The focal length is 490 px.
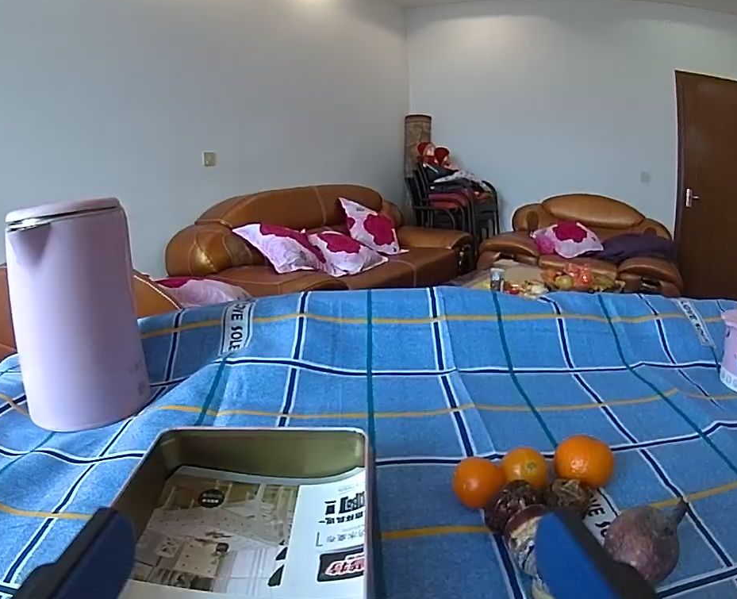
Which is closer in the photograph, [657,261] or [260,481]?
[260,481]

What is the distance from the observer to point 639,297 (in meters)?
0.605

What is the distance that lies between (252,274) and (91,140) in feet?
3.635

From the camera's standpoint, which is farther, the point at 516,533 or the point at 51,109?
the point at 51,109

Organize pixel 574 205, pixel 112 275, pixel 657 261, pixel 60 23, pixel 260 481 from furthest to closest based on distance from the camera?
pixel 574 205 > pixel 657 261 > pixel 60 23 > pixel 112 275 > pixel 260 481

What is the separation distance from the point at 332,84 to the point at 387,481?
149.25 inches

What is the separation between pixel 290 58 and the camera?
3.204 metres

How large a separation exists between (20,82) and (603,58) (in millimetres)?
4325

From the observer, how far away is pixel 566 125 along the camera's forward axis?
154.70 inches

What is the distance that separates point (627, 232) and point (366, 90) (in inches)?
96.85

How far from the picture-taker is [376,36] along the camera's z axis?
159.49 inches

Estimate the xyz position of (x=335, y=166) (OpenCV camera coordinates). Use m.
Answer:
(-0.243, -1.059, 3.735)

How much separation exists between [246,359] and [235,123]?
275.4 centimetres

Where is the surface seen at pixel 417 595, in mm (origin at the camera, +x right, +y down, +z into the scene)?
(29, 158, 226)

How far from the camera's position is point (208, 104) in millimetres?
2670

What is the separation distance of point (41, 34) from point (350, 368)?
241.9cm

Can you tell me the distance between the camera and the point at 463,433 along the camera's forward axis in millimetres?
390

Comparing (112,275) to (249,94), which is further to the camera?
(249,94)

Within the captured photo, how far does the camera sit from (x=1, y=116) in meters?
1.639

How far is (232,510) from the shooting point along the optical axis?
11.59 inches

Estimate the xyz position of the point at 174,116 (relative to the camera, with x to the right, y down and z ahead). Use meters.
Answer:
(-1.071, -1.085, 2.487)

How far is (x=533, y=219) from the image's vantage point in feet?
12.593

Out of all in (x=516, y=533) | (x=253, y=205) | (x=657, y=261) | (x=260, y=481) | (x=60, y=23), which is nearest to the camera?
(x=516, y=533)
